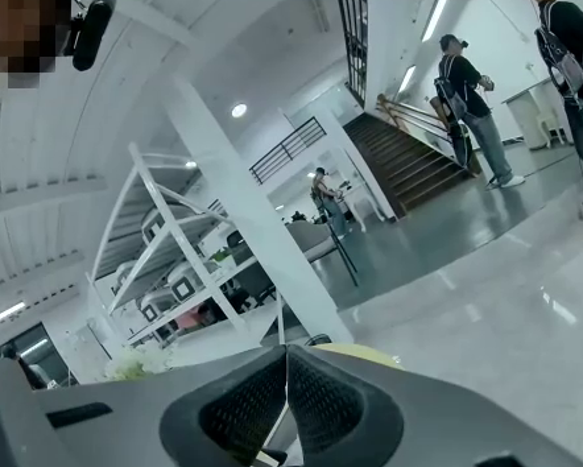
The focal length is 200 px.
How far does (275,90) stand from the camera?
5.58 m

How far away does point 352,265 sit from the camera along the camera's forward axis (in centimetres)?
197.7

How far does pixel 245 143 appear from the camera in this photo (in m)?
6.83

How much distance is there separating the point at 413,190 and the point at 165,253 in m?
3.38

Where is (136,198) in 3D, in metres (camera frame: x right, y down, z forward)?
(-1.073, -0.261, 1.177)

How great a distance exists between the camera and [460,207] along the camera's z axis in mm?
1724

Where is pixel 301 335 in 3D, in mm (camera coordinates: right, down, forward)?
(87, 880, 1581)

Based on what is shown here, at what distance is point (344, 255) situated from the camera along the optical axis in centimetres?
185.0

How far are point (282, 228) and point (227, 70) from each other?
4.92m

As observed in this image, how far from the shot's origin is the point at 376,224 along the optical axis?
3235mm

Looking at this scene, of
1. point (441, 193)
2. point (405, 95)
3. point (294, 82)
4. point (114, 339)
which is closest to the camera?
point (441, 193)

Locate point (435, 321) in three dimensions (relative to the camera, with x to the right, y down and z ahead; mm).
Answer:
(986, 579, 1100)

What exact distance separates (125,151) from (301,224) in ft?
6.56

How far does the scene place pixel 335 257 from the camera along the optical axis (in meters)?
2.88

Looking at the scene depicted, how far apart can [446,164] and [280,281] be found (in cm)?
326.3

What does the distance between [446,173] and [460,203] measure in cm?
116.5

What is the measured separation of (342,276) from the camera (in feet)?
6.92

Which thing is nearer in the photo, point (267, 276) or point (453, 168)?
point (267, 276)

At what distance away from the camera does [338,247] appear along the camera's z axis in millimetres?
1780

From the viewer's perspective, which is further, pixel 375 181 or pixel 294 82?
pixel 294 82

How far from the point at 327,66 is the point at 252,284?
690.4cm

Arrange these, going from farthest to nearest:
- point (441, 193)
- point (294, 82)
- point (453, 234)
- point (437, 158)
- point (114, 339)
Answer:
point (294, 82) → point (114, 339) → point (437, 158) → point (441, 193) → point (453, 234)

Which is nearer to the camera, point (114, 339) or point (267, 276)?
point (267, 276)
